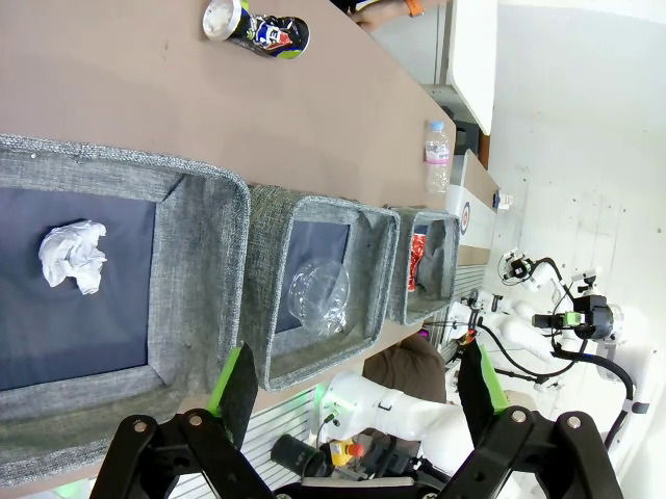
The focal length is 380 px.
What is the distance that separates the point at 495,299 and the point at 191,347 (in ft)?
7.600

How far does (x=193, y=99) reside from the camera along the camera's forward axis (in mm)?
326

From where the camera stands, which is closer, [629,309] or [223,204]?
[223,204]

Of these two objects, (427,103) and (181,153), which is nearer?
(181,153)

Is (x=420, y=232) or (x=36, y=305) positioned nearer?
(x=36, y=305)

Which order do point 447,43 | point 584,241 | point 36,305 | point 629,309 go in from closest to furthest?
point 36,305 → point 629,309 → point 447,43 → point 584,241

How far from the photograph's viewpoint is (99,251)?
273 millimetres

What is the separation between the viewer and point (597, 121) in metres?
2.585

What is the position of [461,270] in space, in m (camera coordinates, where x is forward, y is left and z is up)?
(2.052, -0.695, -0.088)

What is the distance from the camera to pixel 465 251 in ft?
6.775

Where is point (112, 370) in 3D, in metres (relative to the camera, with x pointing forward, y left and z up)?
(0.299, 0.211, -0.108)

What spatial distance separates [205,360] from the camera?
33.9 centimetres

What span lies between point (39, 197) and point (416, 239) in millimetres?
670

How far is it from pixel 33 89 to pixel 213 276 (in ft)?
0.741

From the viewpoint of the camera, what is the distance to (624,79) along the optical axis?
1.834 meters

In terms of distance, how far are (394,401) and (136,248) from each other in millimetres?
737

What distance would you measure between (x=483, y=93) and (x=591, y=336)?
3.382 feet

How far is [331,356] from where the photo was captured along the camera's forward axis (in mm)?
526

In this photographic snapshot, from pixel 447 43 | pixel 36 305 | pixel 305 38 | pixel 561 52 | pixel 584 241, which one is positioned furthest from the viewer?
pixel 584 241

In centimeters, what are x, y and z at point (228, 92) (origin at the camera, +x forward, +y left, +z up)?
(35.9, 11.5, 17.1)

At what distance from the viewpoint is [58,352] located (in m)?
0.250

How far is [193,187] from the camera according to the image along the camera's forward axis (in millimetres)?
325

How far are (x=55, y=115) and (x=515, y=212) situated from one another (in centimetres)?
357.3
